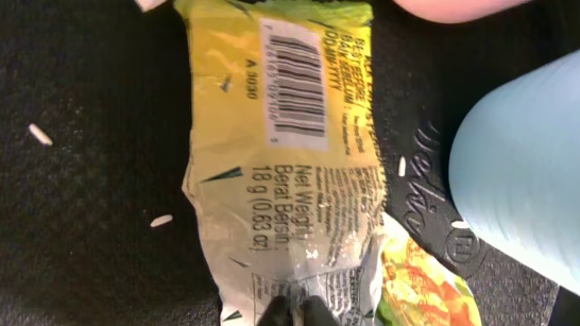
If the barcode at (291, 51) and the light-blue cup at (542, 163) are sorted by x with reverse=True, which ends up last, the barcode at (291, 51) or the light-blue cup at (542, 163)? -> the barcode
Cropping steadily from the left border, which object starts losing pixels first: the light-blue cup at (542, 163) or the barcode at (291, 51)? -> the barcode
